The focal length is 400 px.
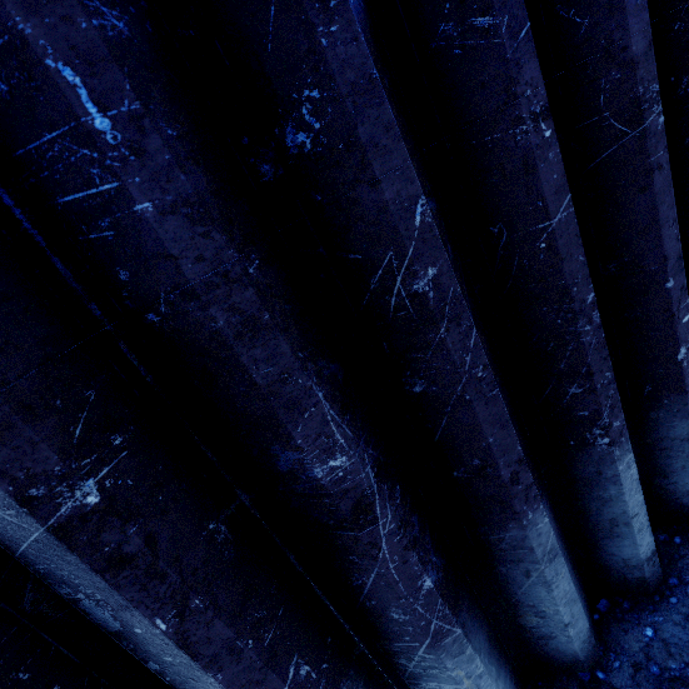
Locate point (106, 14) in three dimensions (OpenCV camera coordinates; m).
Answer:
(-0.43, -0.59, 0.74)

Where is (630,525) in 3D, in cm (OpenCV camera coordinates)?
(127, 80, 174)

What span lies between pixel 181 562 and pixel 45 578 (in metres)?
0.31

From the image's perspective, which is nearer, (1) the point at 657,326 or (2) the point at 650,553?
(1) the point at 657,326

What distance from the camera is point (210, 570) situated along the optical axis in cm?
100

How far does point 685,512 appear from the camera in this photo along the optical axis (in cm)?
204

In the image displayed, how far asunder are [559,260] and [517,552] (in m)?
1.08

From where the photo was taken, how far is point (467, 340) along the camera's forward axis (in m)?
1.17

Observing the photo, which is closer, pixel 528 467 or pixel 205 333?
pixel 205 333

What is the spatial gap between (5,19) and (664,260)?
1.96 m

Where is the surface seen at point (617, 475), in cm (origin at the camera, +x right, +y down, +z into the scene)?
(113, 54, 163)

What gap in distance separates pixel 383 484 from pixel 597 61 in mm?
1485

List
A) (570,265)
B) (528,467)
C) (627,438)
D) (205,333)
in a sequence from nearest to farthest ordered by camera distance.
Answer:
(205,333) < (570,265) < (528,467) < (627,438)

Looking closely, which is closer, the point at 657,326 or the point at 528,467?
the point at 528,467

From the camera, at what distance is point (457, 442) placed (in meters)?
1.31

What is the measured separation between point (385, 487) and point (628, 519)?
1295mm

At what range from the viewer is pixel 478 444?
129 cm

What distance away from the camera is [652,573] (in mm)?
1881

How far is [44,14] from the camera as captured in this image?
68 cm

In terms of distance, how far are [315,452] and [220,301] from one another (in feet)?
1.45

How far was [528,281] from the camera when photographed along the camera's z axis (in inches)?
52.5

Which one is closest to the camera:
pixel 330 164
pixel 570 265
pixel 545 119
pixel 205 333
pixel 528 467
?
pixel 205 333

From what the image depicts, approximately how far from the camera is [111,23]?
74 centimetres
